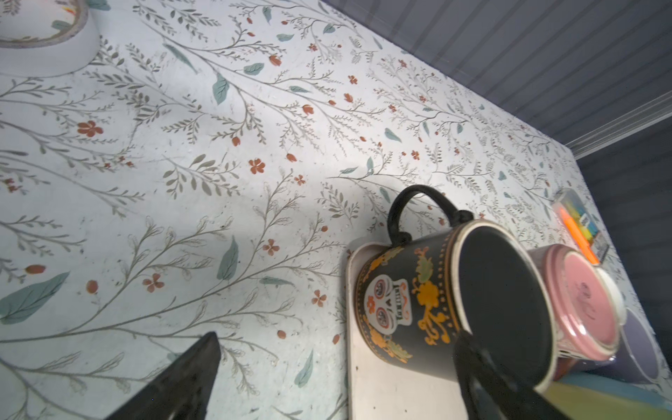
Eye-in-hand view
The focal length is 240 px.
Q: Along the horizontal axis, does the black skull-pattern mug at (449,282) sit right of the gripper?
A: yes
Q: For the black skull-pattern mug at (449,282) to reach the handle at (458,216), which vertical direction in the image does it need to move?
A: up
Q: Should the robot move its gripper left or right to line up with the handle at (458,216)?
A: right
